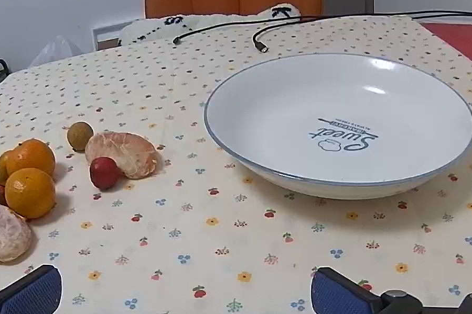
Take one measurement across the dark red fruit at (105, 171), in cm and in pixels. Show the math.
True size ≈ 2.4 cm
Edge pixels: (105, 157), (105, 189)
Size in the image = 189 − 157 = 32 px
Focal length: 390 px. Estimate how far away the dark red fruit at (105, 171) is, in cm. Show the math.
Distance = focal length × true size / size in the image = 390 × 2.4 / 32 = 29.2 cm
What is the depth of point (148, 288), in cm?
21.3
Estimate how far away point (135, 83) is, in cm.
46.9
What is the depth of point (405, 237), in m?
0.205
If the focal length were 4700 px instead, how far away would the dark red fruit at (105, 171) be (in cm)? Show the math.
Distance = focal length × true size / size in the image = 4700 × 2.4 / 32 = 352.5 cm
